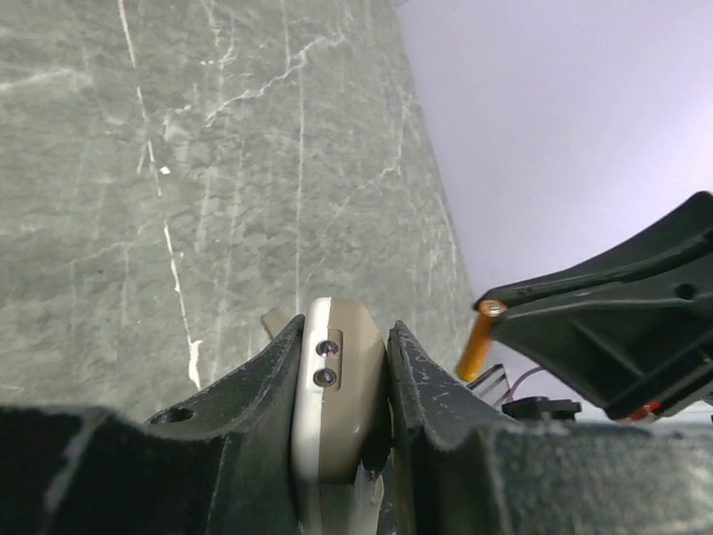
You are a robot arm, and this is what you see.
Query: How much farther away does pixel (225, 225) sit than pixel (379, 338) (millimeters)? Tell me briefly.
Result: By about 253 mm.
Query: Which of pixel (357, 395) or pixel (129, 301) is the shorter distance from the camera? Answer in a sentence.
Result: That's pixel (357, 395).
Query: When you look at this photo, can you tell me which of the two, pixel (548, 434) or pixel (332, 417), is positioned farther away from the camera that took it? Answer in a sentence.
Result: Pixel (332, 417) is farther.
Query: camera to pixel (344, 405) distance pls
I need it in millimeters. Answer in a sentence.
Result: Its depth is about 104 mm.
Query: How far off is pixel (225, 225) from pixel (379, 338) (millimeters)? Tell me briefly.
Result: About 279 mm apart.
